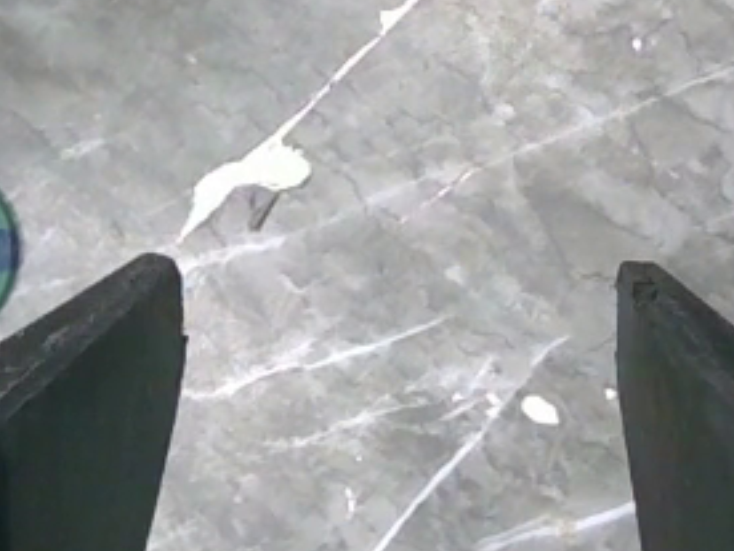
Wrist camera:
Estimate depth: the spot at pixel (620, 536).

approximately 0.250 m

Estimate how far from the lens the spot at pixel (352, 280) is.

approximately 0.261 m

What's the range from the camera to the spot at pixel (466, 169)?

approximately 0.254 m

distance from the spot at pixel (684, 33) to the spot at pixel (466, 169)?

approximately 0.056 m

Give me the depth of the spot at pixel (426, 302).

approximately 0.257 m

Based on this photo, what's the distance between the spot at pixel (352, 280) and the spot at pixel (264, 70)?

approximately 0.052 m

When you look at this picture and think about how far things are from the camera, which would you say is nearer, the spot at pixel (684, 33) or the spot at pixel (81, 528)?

the spot at pixel (81, 528)

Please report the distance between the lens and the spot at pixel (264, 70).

approximately 0.264 m

